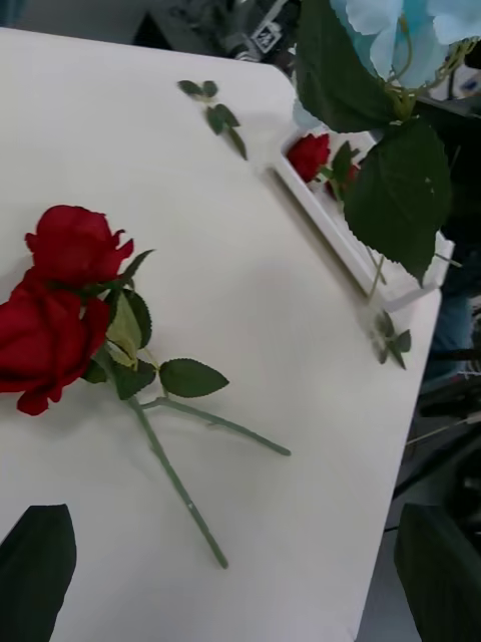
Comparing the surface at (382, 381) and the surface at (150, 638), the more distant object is the surface at (382, 381).
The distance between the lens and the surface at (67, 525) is 10 cm.
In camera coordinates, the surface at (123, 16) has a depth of 220 cm.
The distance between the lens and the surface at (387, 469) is 53 cm.
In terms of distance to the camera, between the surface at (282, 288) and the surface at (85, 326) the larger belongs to the surface at (282, 288).
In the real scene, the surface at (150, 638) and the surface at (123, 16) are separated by 280 cm, point to point.
